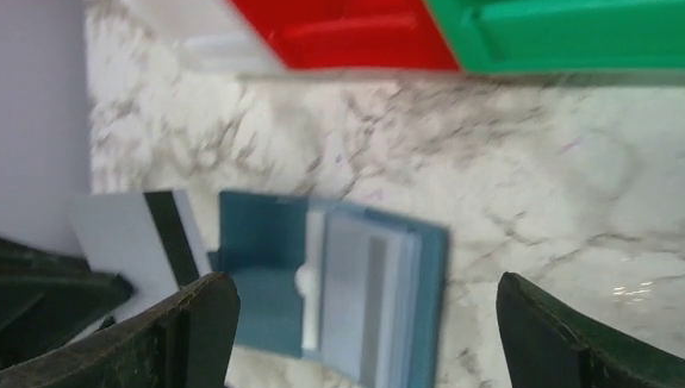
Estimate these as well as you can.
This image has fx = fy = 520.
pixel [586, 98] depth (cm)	19.3
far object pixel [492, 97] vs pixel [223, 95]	pixel [223, 95]
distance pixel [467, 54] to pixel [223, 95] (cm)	26.9
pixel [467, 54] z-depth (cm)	18.7
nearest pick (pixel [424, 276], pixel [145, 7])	pixel [424, 276]
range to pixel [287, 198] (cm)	31.3
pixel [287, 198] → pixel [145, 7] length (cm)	15.5
